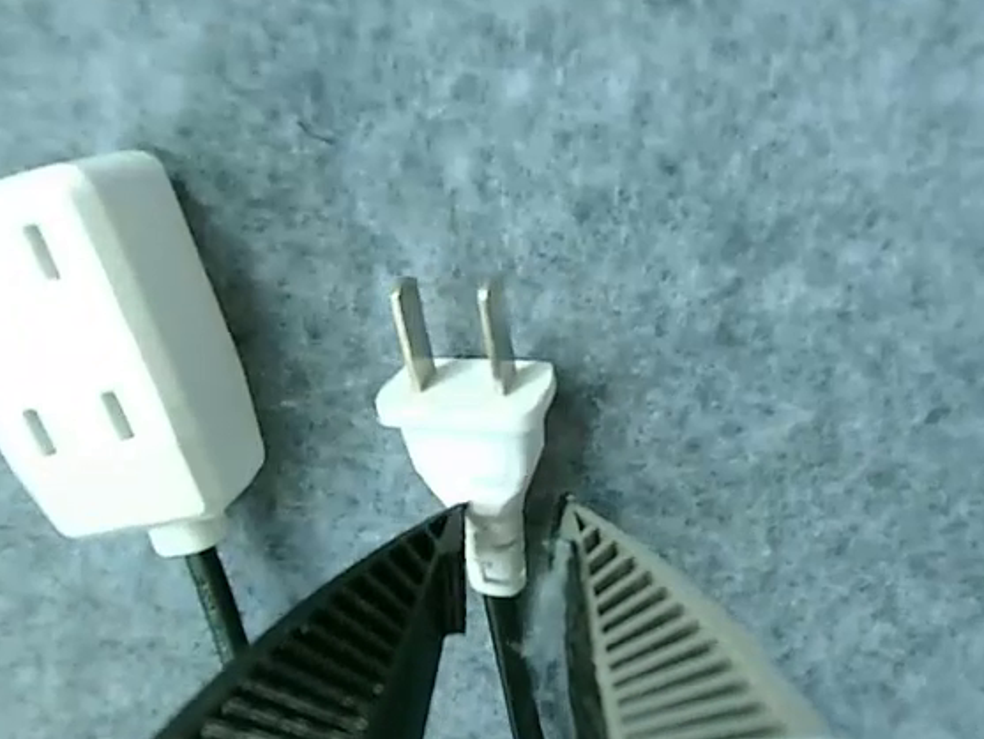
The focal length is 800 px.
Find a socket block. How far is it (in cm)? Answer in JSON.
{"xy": [92, 347], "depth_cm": 9.9}
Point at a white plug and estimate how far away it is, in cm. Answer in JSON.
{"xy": [467, 407], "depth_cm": 10.9}
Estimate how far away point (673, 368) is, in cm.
11.7
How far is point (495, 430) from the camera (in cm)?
10.9
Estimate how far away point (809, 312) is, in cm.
11.2
